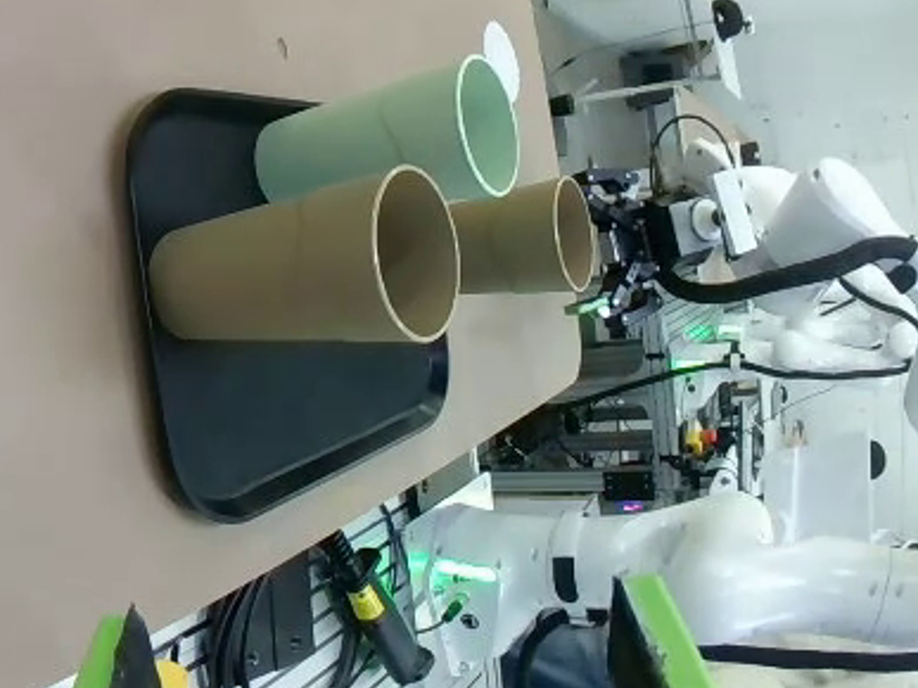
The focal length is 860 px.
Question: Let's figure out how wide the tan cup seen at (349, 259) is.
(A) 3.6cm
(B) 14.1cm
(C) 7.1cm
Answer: C

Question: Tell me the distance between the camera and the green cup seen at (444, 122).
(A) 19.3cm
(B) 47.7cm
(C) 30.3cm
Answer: B

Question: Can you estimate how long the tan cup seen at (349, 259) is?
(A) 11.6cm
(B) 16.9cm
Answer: B

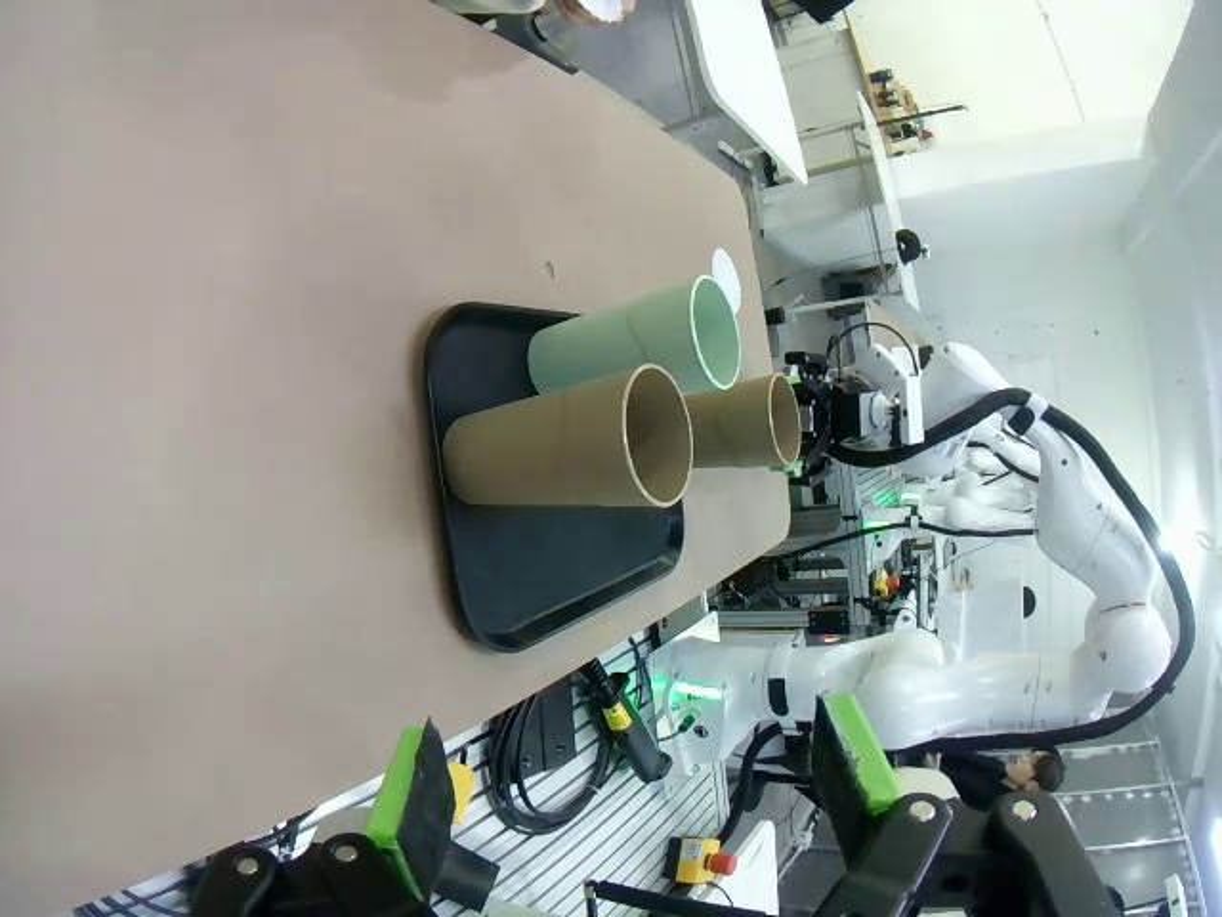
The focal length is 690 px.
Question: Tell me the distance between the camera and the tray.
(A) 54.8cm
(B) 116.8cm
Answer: A

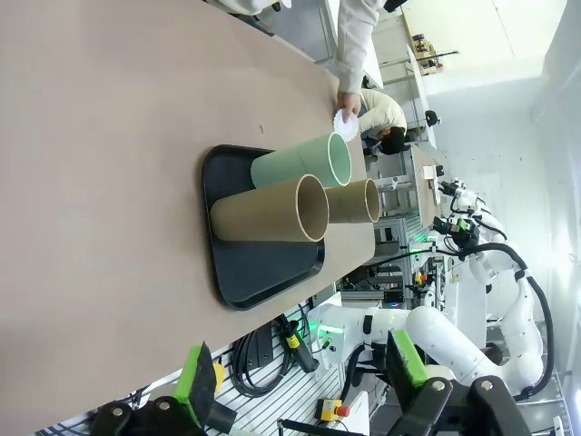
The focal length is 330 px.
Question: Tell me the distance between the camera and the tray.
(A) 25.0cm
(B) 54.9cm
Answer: B

